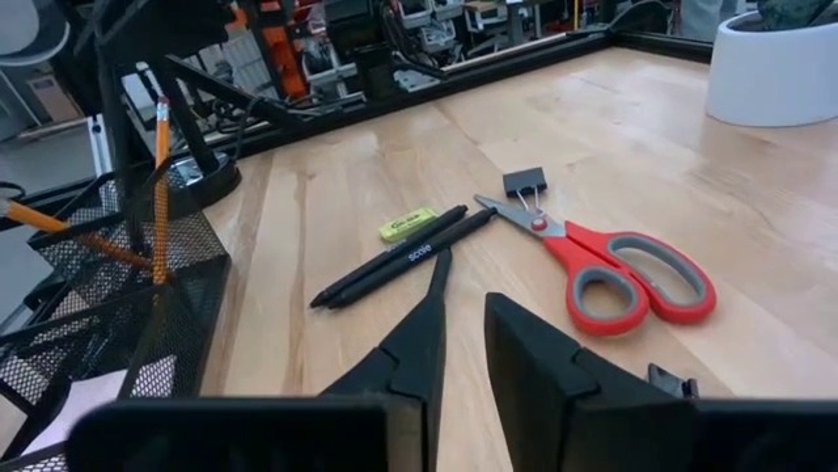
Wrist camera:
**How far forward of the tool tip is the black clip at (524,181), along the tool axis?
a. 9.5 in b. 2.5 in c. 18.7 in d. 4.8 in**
a

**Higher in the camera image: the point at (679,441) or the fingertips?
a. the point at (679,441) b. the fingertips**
b

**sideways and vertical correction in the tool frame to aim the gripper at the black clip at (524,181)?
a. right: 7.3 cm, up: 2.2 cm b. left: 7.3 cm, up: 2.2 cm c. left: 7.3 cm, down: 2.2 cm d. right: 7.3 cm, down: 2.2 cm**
d

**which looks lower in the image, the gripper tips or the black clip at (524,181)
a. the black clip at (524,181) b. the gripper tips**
b

